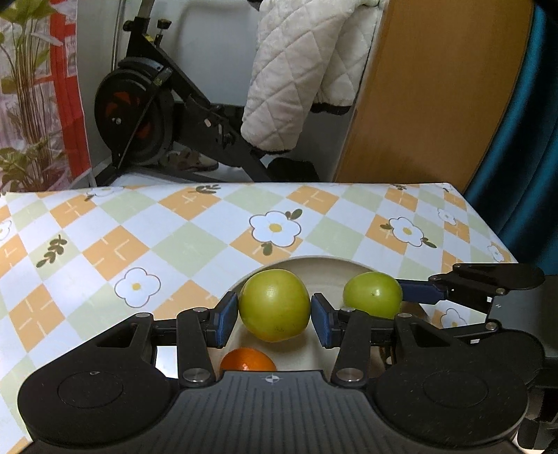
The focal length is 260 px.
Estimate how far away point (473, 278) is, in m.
0.157
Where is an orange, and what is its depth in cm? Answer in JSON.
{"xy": [243, 358], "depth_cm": 14.7}
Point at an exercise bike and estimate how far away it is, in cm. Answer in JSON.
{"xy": [140, 120], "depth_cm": 89.7}
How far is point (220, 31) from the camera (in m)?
0.868
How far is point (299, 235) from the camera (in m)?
0.288
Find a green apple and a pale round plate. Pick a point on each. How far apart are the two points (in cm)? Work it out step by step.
Green apple: at (274, 300), depth: about 14.2 cm
Pale round plate: at (322, 275), depth: about 22.7 cm
Gap in the image plane: about 4.4 cm
Depth gap = 22.7 - 14.2 = 8.5 cm
Straight-line distance = sqrt(gap in the image plane^2 + depth gap^2) = sqrt(4.4^2 + 8.5^2) = 9.6 cm
